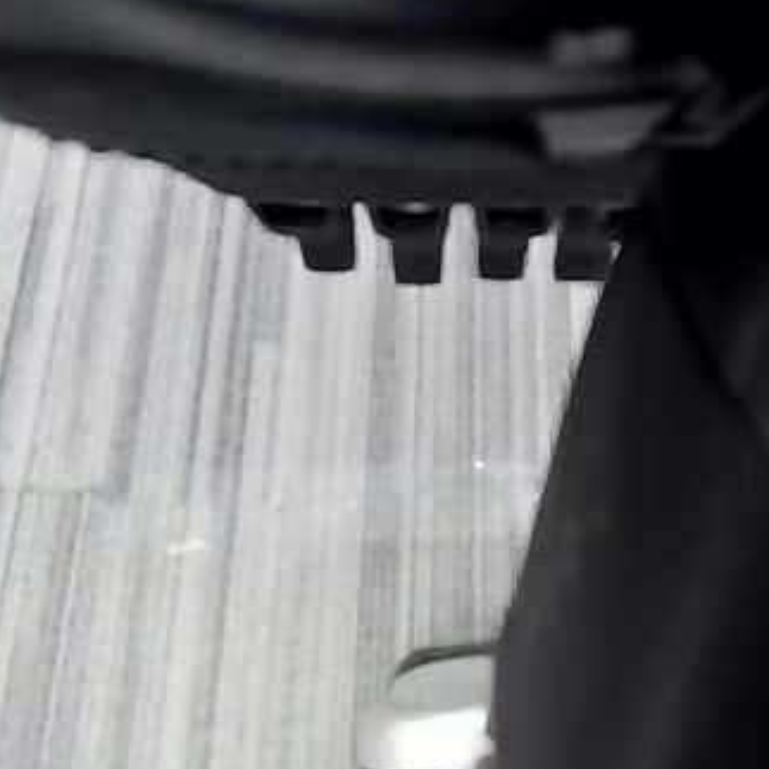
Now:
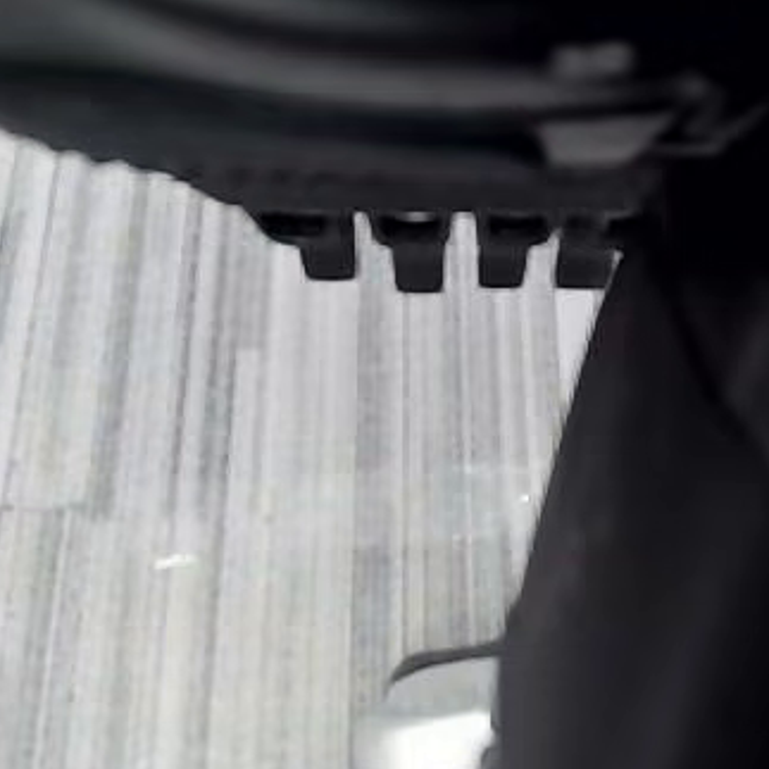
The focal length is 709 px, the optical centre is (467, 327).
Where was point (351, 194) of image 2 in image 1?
on the gripper
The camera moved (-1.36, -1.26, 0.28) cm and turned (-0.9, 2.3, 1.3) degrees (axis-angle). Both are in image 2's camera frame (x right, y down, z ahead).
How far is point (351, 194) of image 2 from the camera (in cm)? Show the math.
Same point in image 1: it moves with the camera, so can't triangulate
Depth by eye ≈ 6.0 cm
